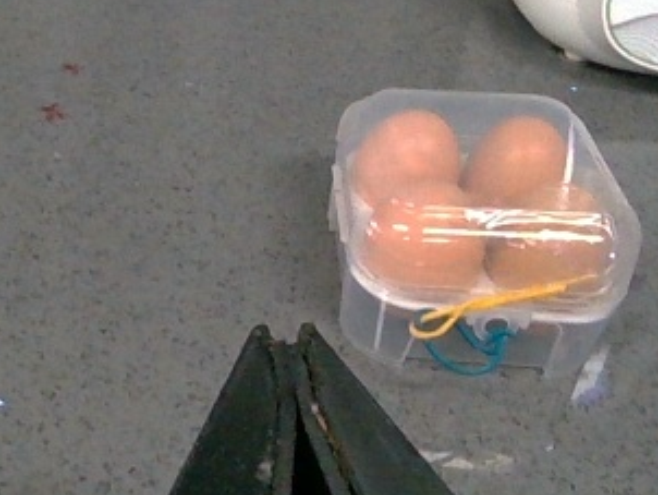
- estimated depth of the box at pixel (480, 230) (inches): 11.8
- nearer the camera, the spot at (282, 197) or the spot at (314, 424): spot at (314, 424)
- depth of the spot at (269, 40) (inches): 20.6
- depth of the spot at (550, 286) (inches): 12.0
- the box at pixel (480, 230) distance from the spot at (624, 79) (inches): 11.3
- camera-to-spot at (624, 79) distance (inches): 21.3
- far object the spot at (229, 114) vs the spot at (432, 267): spot at (229, 114)
- distance the spot at (269, 40) to the spot at (229, 114) (inches): 3.8
